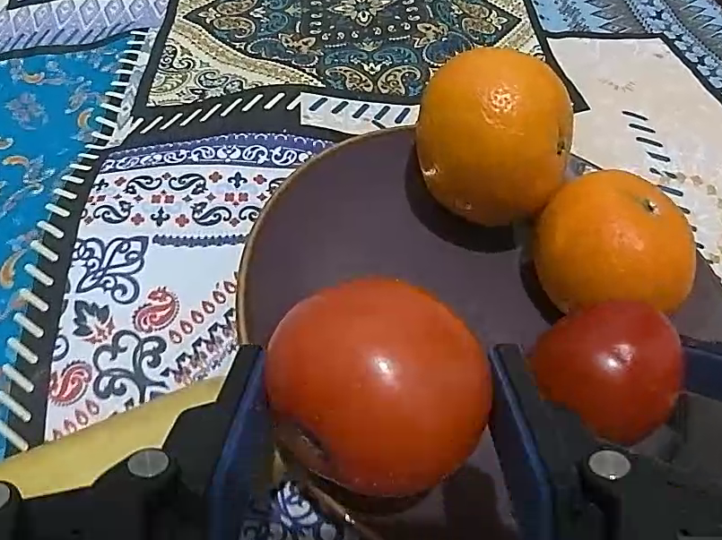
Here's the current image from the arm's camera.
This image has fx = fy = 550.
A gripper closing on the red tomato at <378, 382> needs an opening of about 0.044 meters.
